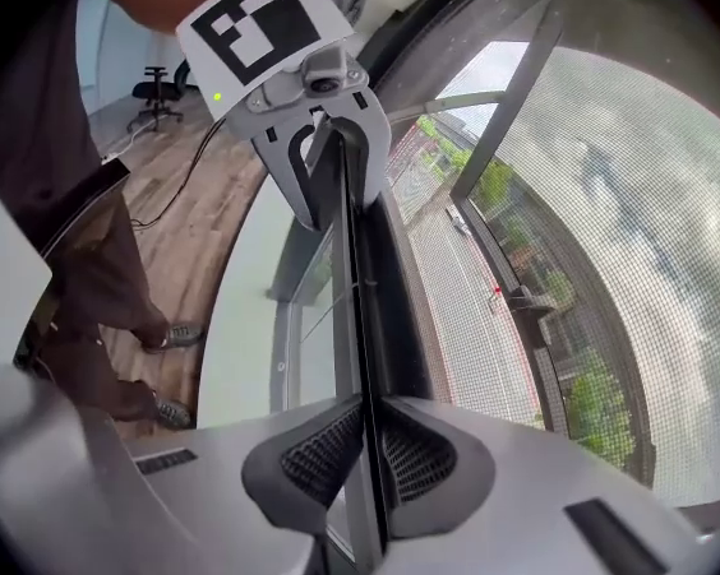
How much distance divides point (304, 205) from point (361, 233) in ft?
0.179

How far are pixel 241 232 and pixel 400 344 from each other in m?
1.290

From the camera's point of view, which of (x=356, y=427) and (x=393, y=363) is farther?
(x=393, y=363)

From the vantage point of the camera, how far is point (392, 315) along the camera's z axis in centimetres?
12.6

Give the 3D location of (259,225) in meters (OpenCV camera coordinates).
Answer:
(-0.655, -0.415, 1.169)

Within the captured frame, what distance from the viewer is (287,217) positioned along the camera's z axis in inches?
50.92

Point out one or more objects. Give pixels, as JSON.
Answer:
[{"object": "bar", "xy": [360, 290]}]

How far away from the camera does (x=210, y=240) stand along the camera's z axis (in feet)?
3.384

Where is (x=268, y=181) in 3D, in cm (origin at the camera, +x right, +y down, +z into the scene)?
(-77.0, -90.0, 145.5)

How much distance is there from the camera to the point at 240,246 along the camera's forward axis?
40.71 inches

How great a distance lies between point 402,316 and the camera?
0.399 ft

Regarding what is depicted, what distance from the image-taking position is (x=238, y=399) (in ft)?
2.183

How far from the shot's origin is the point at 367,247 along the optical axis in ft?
0.504

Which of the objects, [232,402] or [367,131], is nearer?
[367,131]

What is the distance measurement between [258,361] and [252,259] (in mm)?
567

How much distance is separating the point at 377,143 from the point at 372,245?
3.20 inches

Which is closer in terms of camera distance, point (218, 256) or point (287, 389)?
point (287, 389)

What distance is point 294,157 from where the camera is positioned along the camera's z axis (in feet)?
0.429
